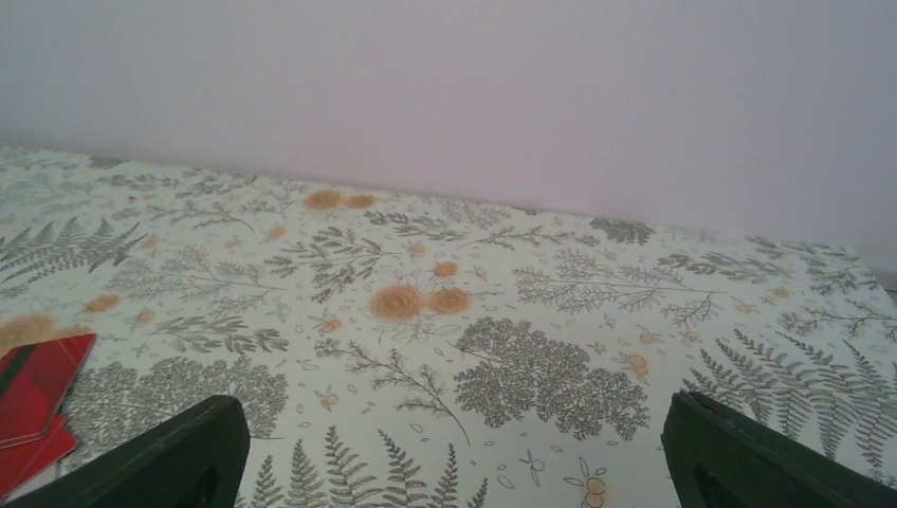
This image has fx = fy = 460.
Distance of the red card seen at (38, 367) from the gripper fingertips in m? Tell me briefly.
=> 0.353 meters away.
